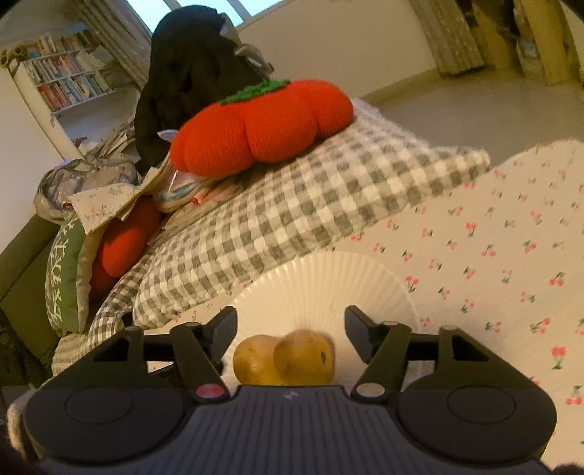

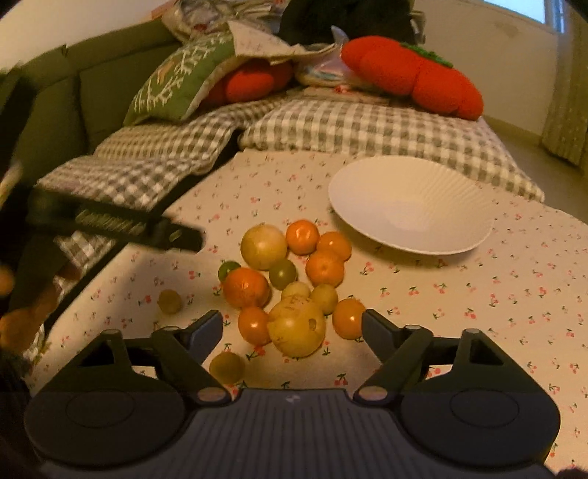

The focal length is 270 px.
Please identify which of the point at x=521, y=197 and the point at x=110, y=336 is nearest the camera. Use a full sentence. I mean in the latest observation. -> Of the point at x=110, y=336 and the point at x=521, y=197, the one nearer the lens is the point at x=110, y=336.
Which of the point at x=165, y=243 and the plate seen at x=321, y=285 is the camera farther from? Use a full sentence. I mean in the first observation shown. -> Measured from the camera, the farther of the point at x=165, y=243 and the plate seen at x=321, y=285 is the point at x=165, y=243.
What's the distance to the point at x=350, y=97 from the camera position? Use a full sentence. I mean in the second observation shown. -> As far as I can tell, the point at x=350, y=97 is 53.2 cm from the camera.
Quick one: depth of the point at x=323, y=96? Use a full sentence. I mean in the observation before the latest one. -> The point at x=323, y=96 lies at roughly 39.1 cm from the camera.
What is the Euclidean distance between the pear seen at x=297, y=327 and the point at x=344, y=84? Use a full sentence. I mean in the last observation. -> The pear seen at x=297, y=327 and the point at x=344, y=84 sit about 61.6 cm from each other.
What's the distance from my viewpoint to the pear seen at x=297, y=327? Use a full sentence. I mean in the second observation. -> The pear seen at x=297, y=327 sits 20.9 cm from the camera.
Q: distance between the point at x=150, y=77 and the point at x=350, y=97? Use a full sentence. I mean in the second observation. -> The straight-line distance between the point at x=150, y=77 and the point at x=350, y=97 is 52.5 cm.
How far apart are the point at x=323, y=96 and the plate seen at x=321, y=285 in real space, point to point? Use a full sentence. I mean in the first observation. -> Going straight from the point at x=323, y=96 to the plate seen at x=321, y=285 covers 31.9 cm.
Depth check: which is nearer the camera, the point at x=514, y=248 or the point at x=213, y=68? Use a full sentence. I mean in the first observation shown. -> Looking at the point at x=514, y=248 and the point at x=213, y=68, what sits nearer the lens is the point at x=514, y=248.
